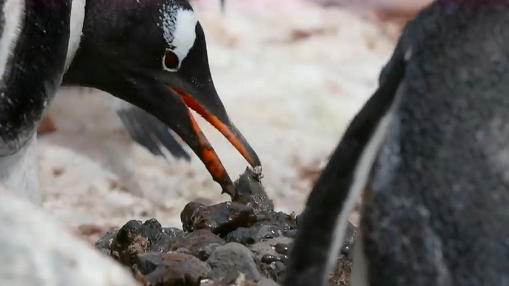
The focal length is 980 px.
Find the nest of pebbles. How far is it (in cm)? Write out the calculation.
Pixel: (217, 243)
Edge pixels: (97, 247), (354, 238)
Apparent size = √((354 − 97)² + (247 − 238)²) = 257 px
Real size ≈ 17.1 cm
Depth = focal length × real size / apparent size = 980 × 17.1 / 257 = 65.2 cm
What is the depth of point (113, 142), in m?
0.962
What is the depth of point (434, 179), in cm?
43.5
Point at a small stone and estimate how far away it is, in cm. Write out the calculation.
Pixel: (173, 269)
Edge pixels: (136, 265), (210, 273)
Apparent size = √((210 − 136)² + (273 − 265)²) = 74 px
Real size ≈ 4.4 cm
Depth = focal length × real size / apparent size = 980 × 4.4 / 74 = 58.3 cm
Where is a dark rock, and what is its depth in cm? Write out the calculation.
Pixel: (222, 218)
Edge pixels: (189, 222), (253, 215)
Apparent size = √((253 − 189)² + (222 − 215)²) = 64 px
Real size ≈ 4.5 cm
Depth = focal length × real size / apparent size = 980 × 4.5 / 64 = 68.9 cm
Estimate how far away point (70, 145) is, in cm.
94.9
